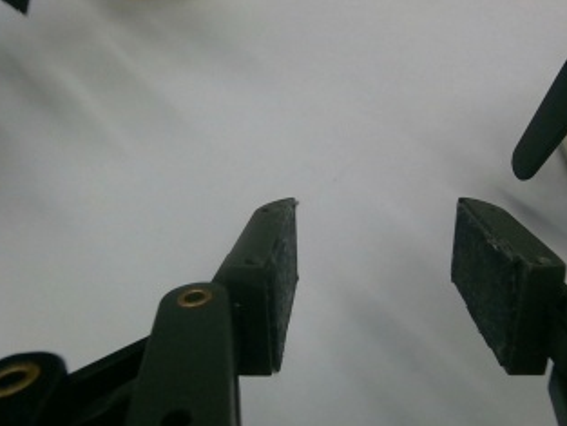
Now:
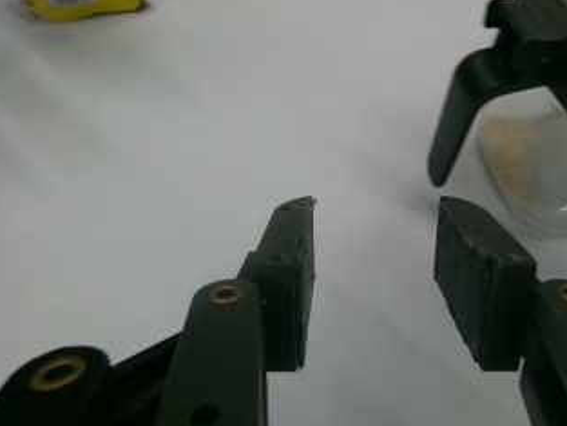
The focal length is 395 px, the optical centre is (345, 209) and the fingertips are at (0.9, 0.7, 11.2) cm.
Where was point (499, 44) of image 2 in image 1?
out of view
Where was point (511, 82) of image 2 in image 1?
out of view
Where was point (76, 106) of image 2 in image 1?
[148, 77]
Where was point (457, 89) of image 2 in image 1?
out of view
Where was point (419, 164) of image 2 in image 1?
[503, 156]
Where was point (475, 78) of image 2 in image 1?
out of view
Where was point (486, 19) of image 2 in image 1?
out of view
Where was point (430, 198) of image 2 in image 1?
[508, 192]
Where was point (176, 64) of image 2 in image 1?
[248, 43]
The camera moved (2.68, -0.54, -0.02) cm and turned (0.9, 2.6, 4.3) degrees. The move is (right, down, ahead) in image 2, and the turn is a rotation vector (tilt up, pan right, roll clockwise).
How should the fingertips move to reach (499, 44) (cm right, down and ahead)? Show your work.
Same point in image 1: out of view, so can't triangulate
Depth by eye: about 12.4 cm
Right of the camera = (x - centre x) * depth / focal length = (499 - 345) * 12.4 / 395 = 4.8 cm
Down from the camera = (y - centre y) * depth / focal length = (44 - 209) * 12.4 / 395 = -5.2 cm
From the fingertips = (right, down, depth) - fingertips = (4.8, -5.2, 12.4) - (0.9, 0.7, 11.2) = (3.9, -5.9, 1.2) cm
Would the fingertips close on that exact spot? no
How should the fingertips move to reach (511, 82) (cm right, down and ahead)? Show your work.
Same point in image 1: out of view, so can't triangulate
Depth by eye: about 12.3 cm
Right of the camera = (x - centre x) * depth / focal length = (511 - 345) * 12.3 / 395 = 5.2 cm
Down from the camera = (y - centre y) * depth / focal length = (82 - 209) * 12.3 / 395 = -4.0 cm
From the fingertips = (right, down, depth) - fingertips = (5.2, -4.0, 12.3) - (0.9, 0.7, 11.2) = (4.3, -4.7, 1.1) cm
Would the fingertips close on that exact spot? no
